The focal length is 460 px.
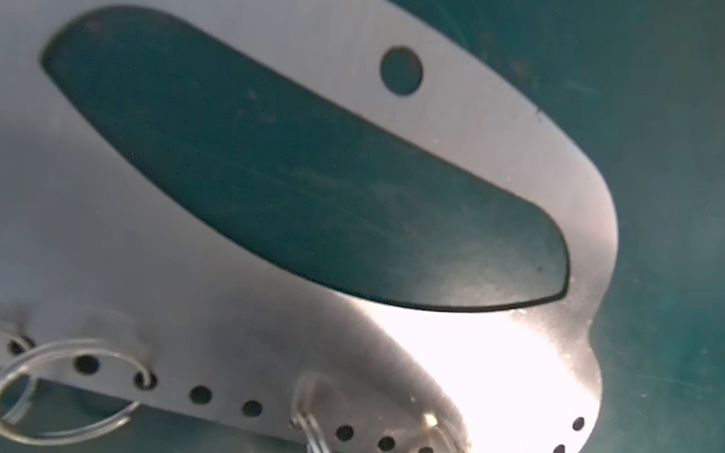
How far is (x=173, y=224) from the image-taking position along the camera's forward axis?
0.095 metres

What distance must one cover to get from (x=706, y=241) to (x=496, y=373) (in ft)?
0.205

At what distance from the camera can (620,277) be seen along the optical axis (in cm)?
10.1

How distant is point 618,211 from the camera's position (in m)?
0.099

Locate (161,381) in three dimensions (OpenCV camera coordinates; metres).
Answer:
(-0.039, 0.030, 0.099)

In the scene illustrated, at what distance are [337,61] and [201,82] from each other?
0.93 inches

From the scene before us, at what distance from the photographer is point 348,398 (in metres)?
0.102

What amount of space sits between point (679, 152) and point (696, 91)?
0.013 m

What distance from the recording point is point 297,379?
101mm

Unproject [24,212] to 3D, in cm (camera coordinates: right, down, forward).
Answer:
(-5.6, -0.1, 9.4)

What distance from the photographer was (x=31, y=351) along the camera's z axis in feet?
0.318

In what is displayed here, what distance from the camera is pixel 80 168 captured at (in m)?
0.093

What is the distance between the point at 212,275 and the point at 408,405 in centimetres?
4.9

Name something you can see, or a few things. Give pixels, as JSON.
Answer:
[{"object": "keyring", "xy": [21, 430]}]

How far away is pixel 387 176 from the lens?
0.095m
